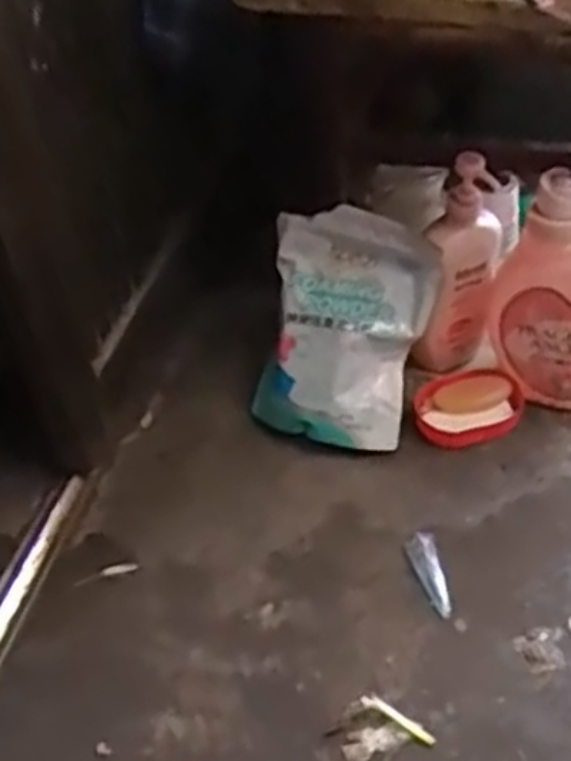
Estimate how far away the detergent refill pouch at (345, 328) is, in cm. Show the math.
Edge pixels: (362, 209), (329, 446)
Physical span ≈ 24.5 cm
Span in the image = sqrt((362 - 329)^2 + (446 - 209)^2) = 239 px
Focal length ≈ 980 px
Depth = focal length * physical span / span in the image = 980 * 24.5 / 239 = 100.5 cm
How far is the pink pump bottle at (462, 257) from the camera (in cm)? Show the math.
Edge pixels: (465, 165), (441, 373)
Physical span ≈ 21.7 cm
Span in the image = sqrt((465 - 441)^2 + (373 - 165)^2) = 209 px
Depth = focal length * physical span / span in the image = 980 * 21.7 / 209 = 101.8 cm
